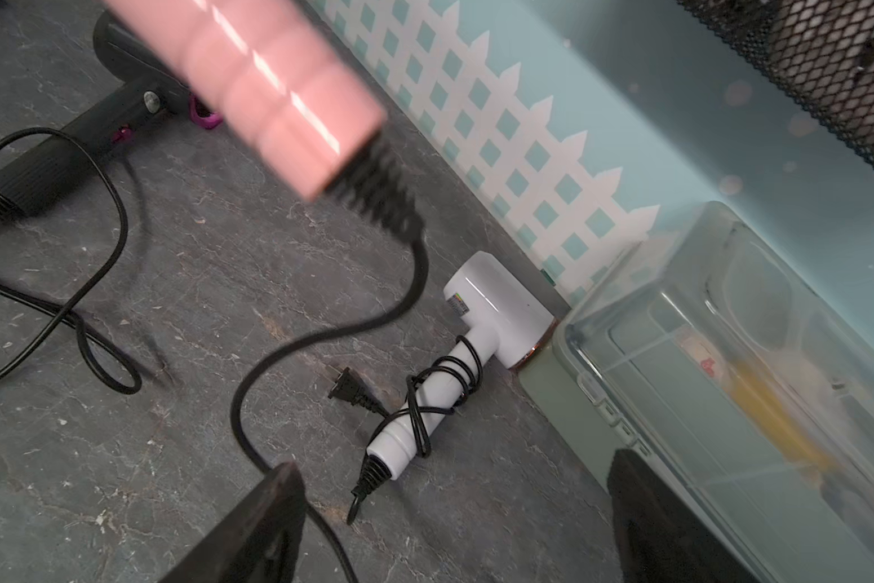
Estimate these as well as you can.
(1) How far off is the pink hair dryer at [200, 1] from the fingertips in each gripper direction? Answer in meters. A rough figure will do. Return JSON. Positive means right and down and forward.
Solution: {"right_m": -0.06, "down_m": -0.10, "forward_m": 0.04}
